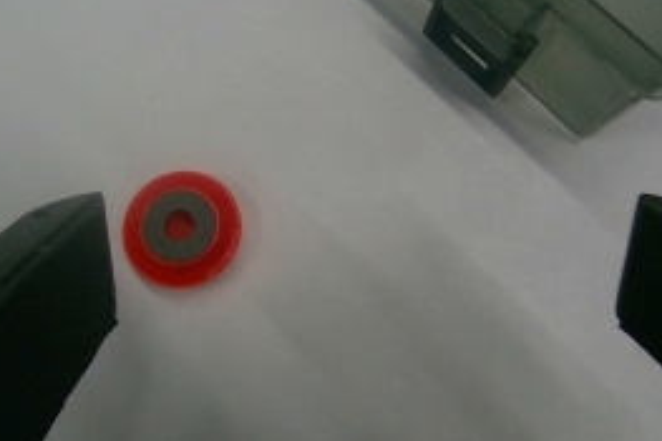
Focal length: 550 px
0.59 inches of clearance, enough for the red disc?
Nope.
